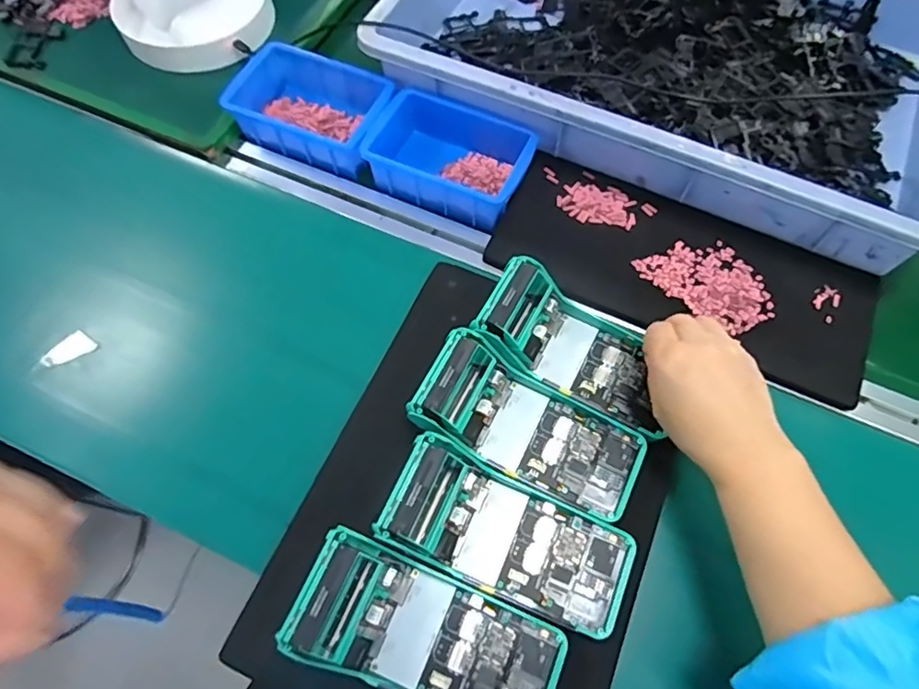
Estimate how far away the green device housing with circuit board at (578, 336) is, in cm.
44.6
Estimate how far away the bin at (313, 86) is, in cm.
58.1
